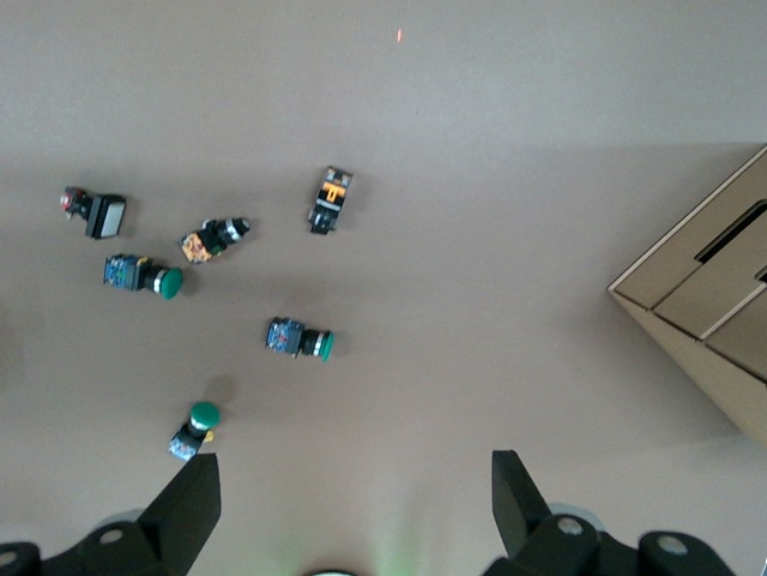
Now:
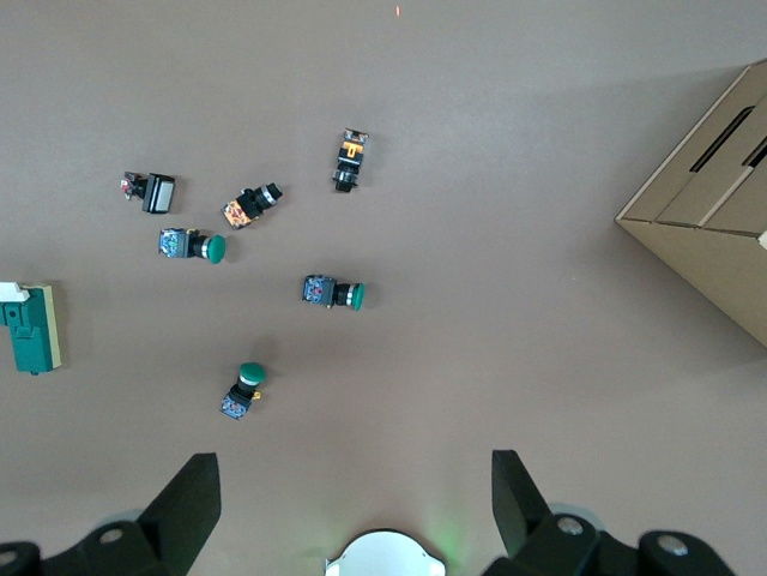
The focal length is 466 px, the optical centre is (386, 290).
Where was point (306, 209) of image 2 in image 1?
[275, 247]
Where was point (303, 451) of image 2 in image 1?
[257, 492]
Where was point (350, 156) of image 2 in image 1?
[330, 200]
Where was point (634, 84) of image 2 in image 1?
[648, 148]
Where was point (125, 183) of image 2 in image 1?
[65, 200]
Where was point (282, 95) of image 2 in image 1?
[256, 117]
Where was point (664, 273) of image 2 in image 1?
[649, 345]
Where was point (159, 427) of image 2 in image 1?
[100, 460]
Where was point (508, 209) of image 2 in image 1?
[498, 267]
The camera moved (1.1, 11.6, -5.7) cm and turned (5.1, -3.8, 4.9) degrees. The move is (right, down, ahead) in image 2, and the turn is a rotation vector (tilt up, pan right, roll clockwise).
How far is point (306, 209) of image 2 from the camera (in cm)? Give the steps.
Same point in image 1: (275, 247)
Lens distortion: small
Without the rotation = (275, 247) rotated by (-5.1, 3.8, -4.9) degrees = (306, 297)
Disparity in y = 297 − 209 = 88 px
Pixels from centre = 297 − 290 = 7 px
Depth = (focal length × move down − pixels from centre × move ahead) / disparity = (466 × 11.6 − 7 × (-5.7)) / 88 = (5405.6 − (-39.9)) / 88 = 5445.5 / 88 = 61.9 cm
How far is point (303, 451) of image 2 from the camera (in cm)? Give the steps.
Same point in image 1: (257, 492)
Lens distortion: small
Without the rotation = (257, 492) rotated by (-5.1, 3.8, -4.9) degrees = (305, 549)
Disparity in y = 549 − 451 = 98 px
Pixels from centre = 549 − 290 = 259 px
Depth = (focal length × move down − pixels from centre × move ahead) / disparity = (466 × 11.6 − 259 × (-5.7)) / 98 = (5405.6 − (-1476.3)) / 98 = 6881.9 / 98 = 70.2 cm
